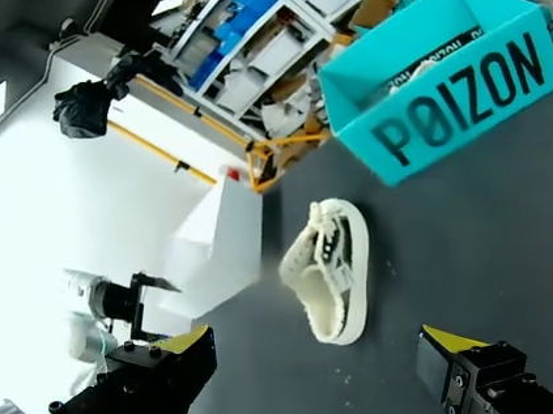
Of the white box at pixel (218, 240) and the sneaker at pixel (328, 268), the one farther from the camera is the white box.
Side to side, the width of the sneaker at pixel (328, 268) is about 5.6 inches.
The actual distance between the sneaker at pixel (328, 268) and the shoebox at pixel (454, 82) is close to 12.7 inches.
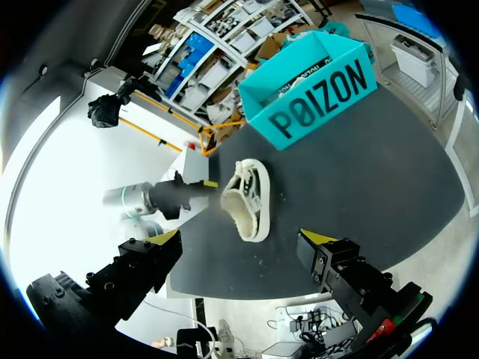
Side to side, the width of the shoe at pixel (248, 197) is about 5.4 inches.
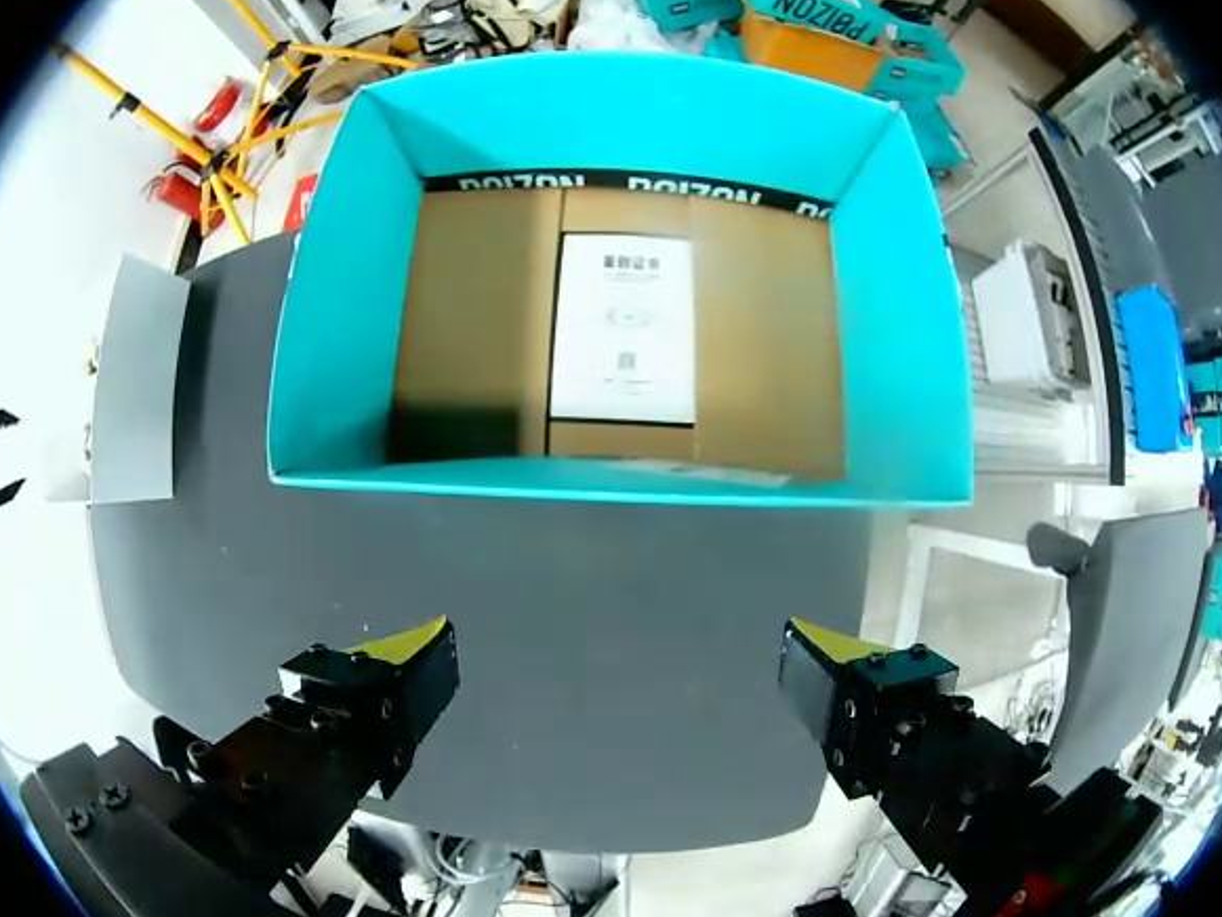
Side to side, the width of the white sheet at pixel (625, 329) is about 4.4 inches.
